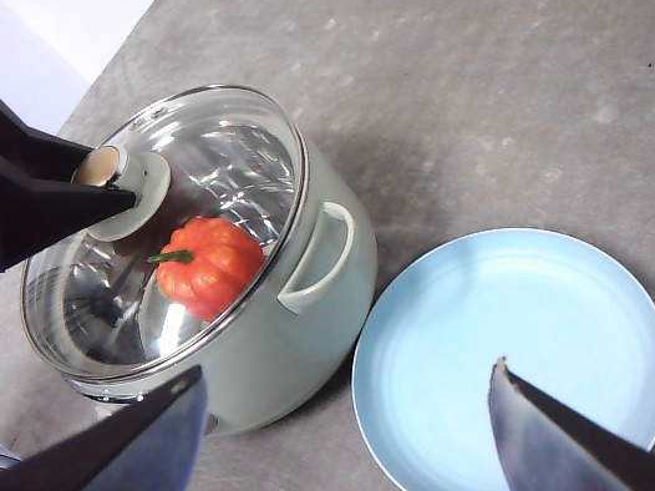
<question>Which direction and how far sideways to align the fingertips with the orange-red pumpkin? (in centimetres)</question>
<answer>Measured sideways from the fingers, the position of the orange-red pumpkin is 10.2cm to the left.</answer>
<question>fingertips to the orange-red pumpkin, forward component along the gripper's pointing direction only? (in centimetres)</question>
<answer>The approach-axis offset between the TCP and the orange-red pumpkin is 26.8cm.</answer>
